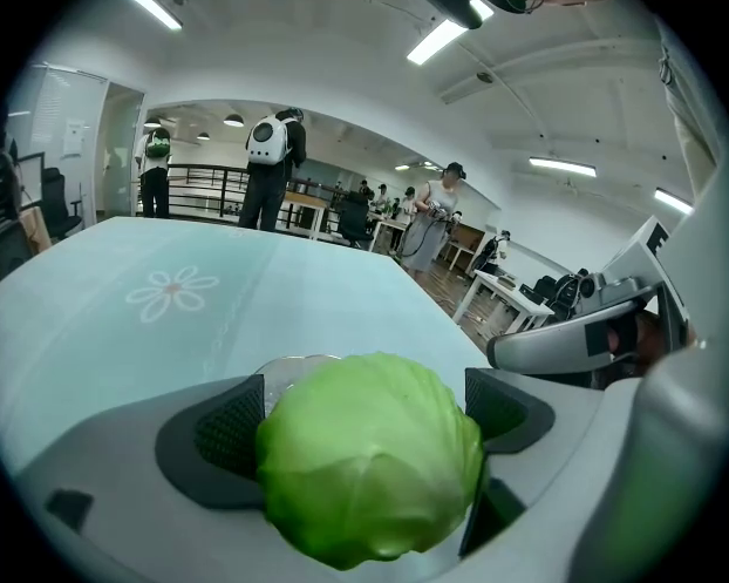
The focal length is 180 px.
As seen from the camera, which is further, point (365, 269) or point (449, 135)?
point (449, 135)

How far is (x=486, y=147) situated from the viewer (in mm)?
2680

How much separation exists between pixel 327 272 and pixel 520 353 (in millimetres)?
391

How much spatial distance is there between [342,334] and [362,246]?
120.44 inches

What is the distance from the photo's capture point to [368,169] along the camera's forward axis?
197.42 inches

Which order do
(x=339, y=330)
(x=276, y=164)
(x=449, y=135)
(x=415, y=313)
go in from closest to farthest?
(x=339, y=330) < (x=415, y=313) < (x=276, y=164) < (x=449, y=135)

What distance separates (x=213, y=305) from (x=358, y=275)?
1.070 ft

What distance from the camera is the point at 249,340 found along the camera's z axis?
191 millimetres

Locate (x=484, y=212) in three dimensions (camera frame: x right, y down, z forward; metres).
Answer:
(3.170, -2.076, 3.956)

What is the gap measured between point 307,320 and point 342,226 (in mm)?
2423

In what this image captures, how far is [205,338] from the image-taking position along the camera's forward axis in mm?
166

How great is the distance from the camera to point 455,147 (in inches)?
102.54

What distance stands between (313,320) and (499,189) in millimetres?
5028

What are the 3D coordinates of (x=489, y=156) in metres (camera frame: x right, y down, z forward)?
(2.679, -2.892, 2.796)

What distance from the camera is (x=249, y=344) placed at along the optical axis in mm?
187

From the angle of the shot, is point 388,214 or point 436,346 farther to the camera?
point 388,214

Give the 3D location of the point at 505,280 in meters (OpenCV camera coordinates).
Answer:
(1.124, -0.085, 1.200)

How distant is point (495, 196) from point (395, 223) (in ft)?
9.141

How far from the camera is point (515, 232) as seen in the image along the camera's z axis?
339.3 cm

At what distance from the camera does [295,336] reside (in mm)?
224

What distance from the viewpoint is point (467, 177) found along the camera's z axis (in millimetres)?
2961

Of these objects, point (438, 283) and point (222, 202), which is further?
point (438, 283)

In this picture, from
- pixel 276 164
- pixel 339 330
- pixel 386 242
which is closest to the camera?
pixel 339 330
